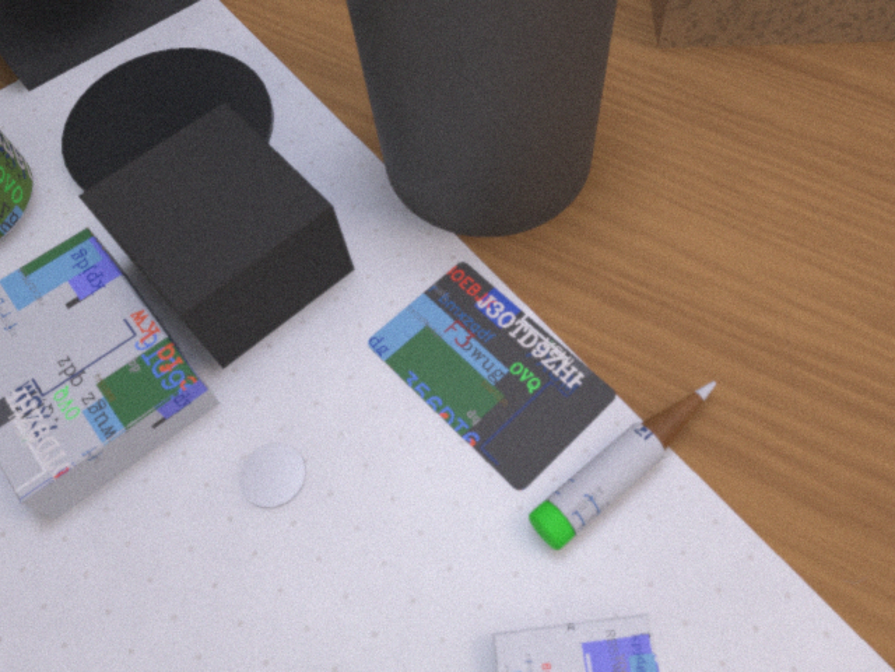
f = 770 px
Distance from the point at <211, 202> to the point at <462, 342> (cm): 11
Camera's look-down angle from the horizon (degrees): 63
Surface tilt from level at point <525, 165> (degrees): 90
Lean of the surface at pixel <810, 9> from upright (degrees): 0
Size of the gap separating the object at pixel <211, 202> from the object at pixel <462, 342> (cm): 3
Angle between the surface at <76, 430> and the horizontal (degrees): 0
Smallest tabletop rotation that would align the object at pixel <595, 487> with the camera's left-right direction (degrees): 39
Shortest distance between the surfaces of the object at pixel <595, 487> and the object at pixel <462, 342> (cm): 1
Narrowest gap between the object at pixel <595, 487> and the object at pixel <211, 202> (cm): 12
